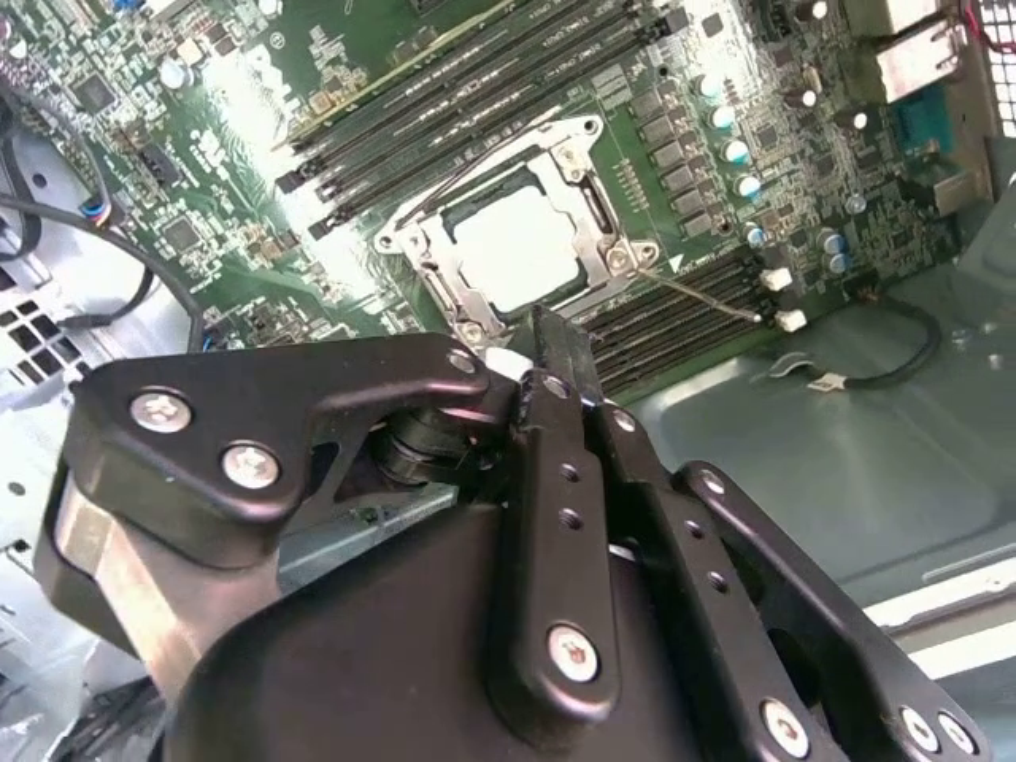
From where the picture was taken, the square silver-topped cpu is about 0.257 metres away.
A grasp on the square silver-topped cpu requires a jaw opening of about 0.048 metres.
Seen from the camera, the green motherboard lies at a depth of 0.254 metres.
